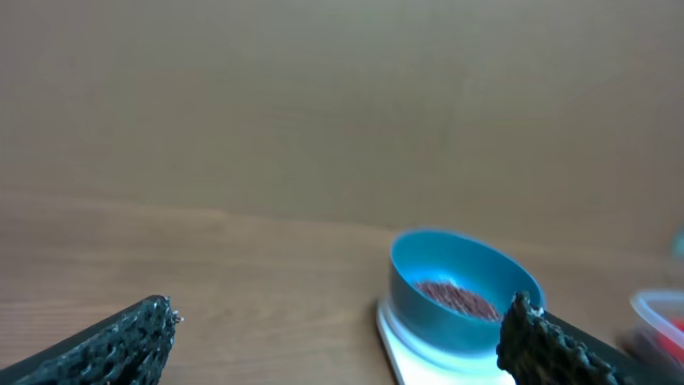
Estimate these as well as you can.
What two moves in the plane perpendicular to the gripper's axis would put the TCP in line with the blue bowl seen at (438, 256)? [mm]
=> 129 millimetres to the right; 210 millimetres down
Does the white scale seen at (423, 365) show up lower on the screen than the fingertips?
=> yes
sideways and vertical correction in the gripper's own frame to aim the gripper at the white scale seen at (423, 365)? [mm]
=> 83 millimetres to the right; 243 millimetres down
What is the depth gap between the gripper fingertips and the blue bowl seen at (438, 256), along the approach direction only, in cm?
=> approx. 31.3 centimetres
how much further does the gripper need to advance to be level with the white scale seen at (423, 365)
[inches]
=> approx. 6.7 inches
